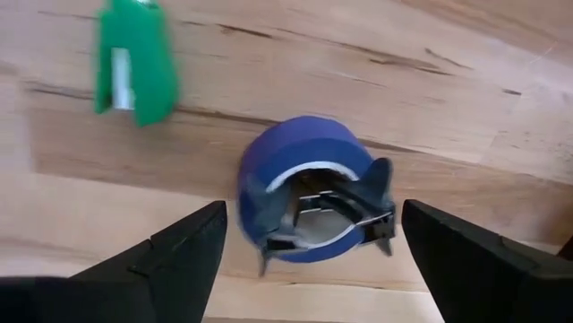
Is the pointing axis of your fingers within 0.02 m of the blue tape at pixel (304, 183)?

Yes

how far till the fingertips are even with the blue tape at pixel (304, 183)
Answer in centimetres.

1.6 cm

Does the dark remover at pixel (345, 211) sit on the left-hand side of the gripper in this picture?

No

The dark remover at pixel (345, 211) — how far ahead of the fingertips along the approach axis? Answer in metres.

0.008 m

